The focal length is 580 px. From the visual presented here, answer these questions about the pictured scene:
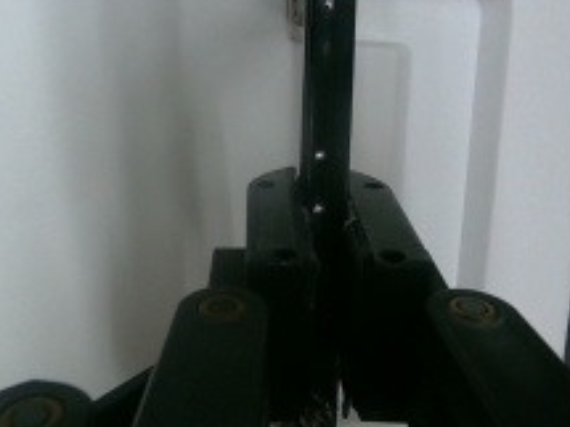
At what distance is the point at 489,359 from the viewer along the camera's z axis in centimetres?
6.6

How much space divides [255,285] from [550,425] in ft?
0.128

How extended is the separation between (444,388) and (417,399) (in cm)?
1.3

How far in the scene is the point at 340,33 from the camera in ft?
0.284

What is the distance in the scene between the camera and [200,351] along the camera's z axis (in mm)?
66

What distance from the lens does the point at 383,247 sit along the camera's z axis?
8.4 cm

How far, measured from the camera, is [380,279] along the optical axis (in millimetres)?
79

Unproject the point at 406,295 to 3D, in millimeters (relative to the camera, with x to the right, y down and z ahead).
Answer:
(17, 11, 80)

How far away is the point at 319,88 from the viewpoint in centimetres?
8.9

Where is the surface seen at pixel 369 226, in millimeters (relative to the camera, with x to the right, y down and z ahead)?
(13, 2, 90)

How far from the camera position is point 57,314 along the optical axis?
0.180m

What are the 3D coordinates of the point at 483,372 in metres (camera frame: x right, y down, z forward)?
(0.021, 0.017, 0.064)

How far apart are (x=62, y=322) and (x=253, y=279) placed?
12.4 cm

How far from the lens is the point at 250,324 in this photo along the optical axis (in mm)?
71

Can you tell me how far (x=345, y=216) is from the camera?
0.094 meters
